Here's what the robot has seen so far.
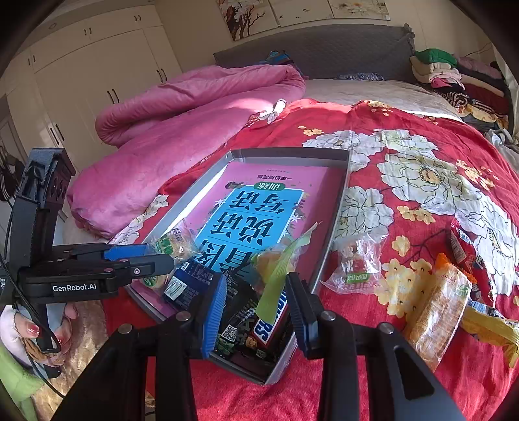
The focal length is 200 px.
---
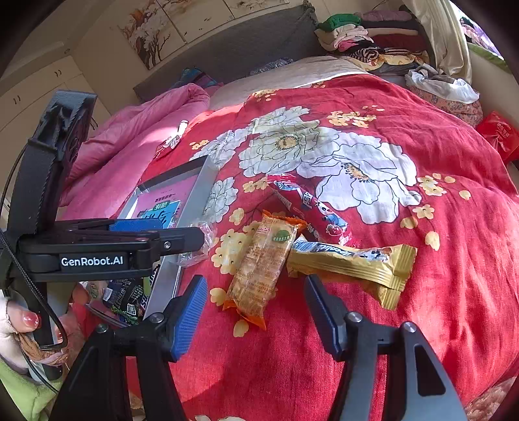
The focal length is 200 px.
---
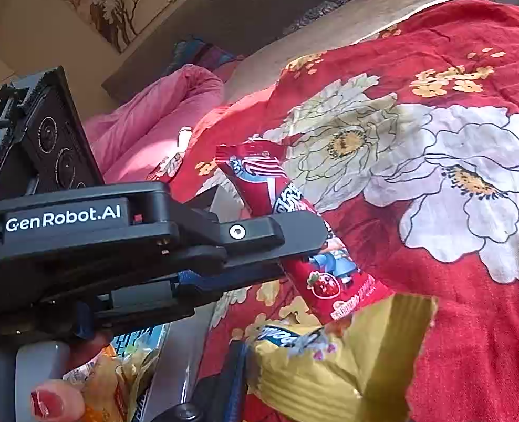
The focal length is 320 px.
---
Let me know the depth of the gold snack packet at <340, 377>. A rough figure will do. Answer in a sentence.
It's 68 mm away.

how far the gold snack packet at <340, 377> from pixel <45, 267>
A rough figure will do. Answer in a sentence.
They're about 85 mm apart.

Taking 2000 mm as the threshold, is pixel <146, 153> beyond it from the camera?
no

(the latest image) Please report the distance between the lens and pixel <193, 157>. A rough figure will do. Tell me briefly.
607 mm.

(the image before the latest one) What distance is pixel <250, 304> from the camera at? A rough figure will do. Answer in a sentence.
It's 152 mm away.

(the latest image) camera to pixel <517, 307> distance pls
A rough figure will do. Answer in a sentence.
The camera is 103 mm from pixel <517, 307>.

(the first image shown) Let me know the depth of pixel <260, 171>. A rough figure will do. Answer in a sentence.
It's about 331 mm away.

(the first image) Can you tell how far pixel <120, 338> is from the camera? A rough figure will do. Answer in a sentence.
That's 55 mm.

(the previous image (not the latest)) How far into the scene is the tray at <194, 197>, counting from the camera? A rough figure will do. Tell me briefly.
Roughly 277 mm.

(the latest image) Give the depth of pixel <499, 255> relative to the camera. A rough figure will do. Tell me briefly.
Roughly 124 mm from the viewpoint.

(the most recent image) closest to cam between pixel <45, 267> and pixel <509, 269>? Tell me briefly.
Pixel <45, 267>, it seems.

